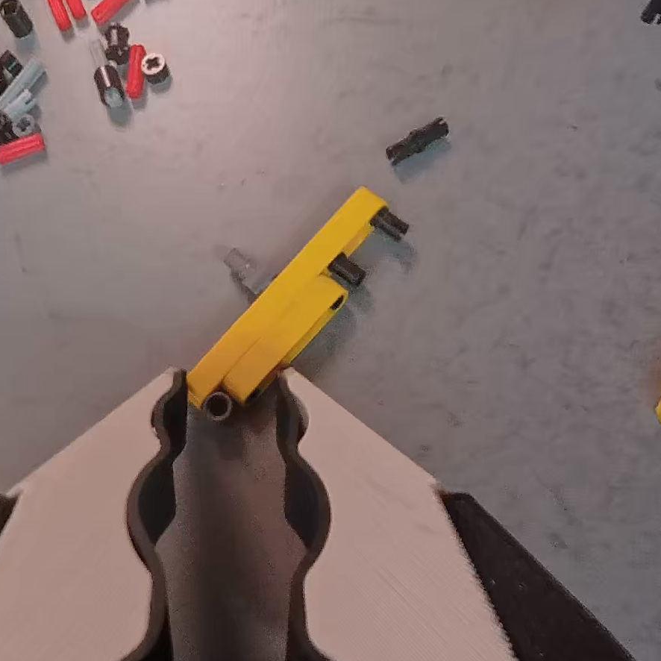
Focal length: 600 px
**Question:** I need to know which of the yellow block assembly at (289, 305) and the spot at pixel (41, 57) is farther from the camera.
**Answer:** The spot at pixel (41, 57).

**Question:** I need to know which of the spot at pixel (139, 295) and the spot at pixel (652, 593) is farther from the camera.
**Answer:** The spot at pixel (139, 295).

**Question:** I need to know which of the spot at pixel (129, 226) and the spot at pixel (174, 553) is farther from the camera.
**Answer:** The spot at pixel (129, 226).

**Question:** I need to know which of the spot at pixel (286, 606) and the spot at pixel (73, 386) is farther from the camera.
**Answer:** The spot at pixel (73, 386).

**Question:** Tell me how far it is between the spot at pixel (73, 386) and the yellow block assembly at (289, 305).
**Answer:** Roughly 6.5 centimetres.

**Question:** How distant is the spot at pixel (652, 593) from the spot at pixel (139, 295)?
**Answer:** The distance is about 14.5 centimetres.

